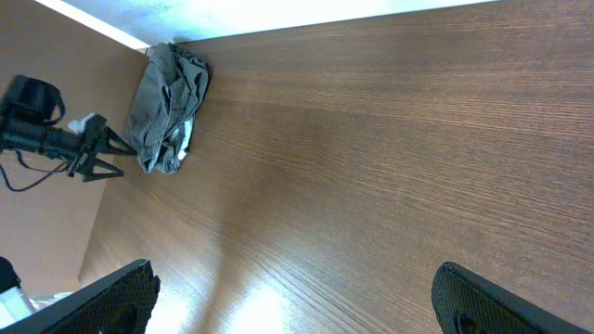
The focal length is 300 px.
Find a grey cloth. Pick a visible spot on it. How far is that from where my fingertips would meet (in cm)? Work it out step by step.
Where the fingertips would meet: at (293, 276), depth ≈ 9.5 cm
Grey cloth: at (172, 88), depth ≈ 67.3 cm
Forward = object depth - fingertip depth = 67.3 - 9.5 = 57.8 cm
Right of the fingertips ≈ -27.4 cm
Down from the fingertips ≈ -20.8 cm
Distance = √(forward² + right² + down²) = √(57.8² + (-27.4)² + (-20.8)²) = 67.3 cm
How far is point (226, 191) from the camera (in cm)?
57.5
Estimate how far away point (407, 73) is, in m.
0.39
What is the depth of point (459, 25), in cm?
35.9
